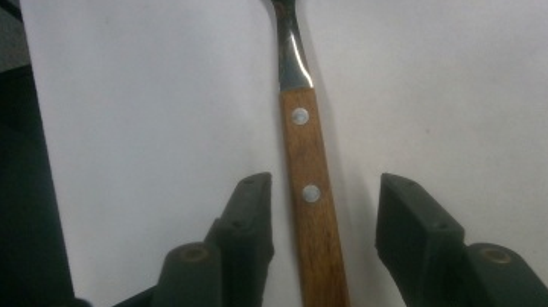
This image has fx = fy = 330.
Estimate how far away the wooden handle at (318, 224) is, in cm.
11.0
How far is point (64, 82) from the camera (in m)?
0.134
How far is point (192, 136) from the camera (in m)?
0.128
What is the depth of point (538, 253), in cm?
11.6
